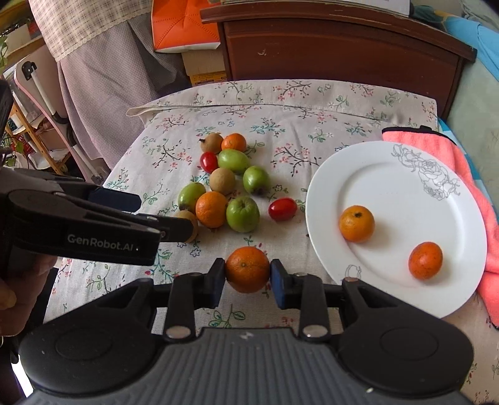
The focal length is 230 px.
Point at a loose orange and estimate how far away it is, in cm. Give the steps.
Position in the image: (247, 273)
Edges: (247, 246), (247, 293)
Apparent size = 293 - 246 = 47 px
Physical size ≈ 2.9 cm
Distance = focal length · physical size / apparent size = 230 · 2.9 / 47 = 14.2 cm
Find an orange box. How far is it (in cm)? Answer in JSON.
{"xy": [184, 28], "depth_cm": 38.0}
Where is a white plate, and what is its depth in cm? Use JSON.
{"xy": [389, 162], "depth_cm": 22.8}
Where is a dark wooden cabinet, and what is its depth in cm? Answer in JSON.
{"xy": [337, 43], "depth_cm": 28.5}
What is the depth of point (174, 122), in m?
0.360
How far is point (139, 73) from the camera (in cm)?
44.5
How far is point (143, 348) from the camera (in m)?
0.047
